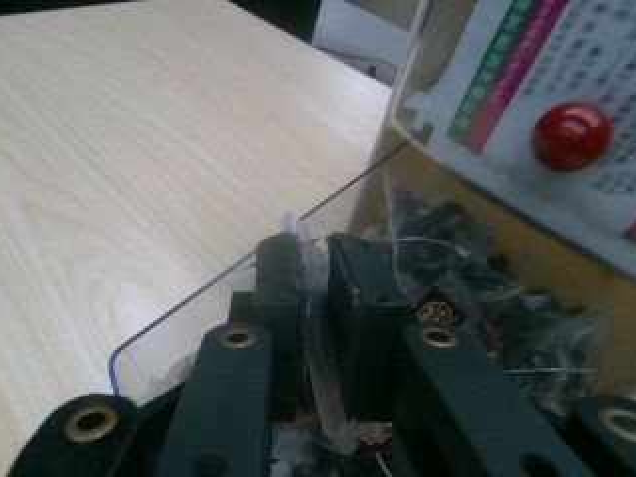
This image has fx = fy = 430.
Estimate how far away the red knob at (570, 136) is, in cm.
10.3
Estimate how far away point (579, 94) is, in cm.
10.9
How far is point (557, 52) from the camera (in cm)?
10.9
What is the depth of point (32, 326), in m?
0.200
